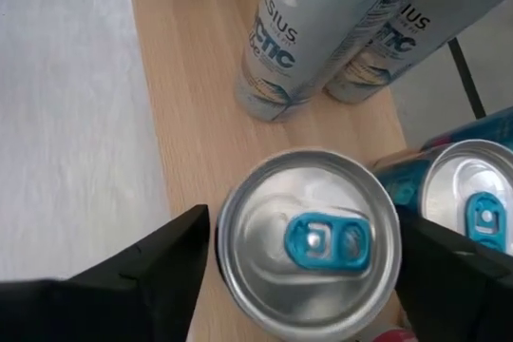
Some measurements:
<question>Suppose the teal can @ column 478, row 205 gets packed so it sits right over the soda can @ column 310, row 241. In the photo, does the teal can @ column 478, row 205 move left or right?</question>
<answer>Left</answer>
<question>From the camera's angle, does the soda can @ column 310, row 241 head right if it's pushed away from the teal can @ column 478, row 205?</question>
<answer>No</answer>
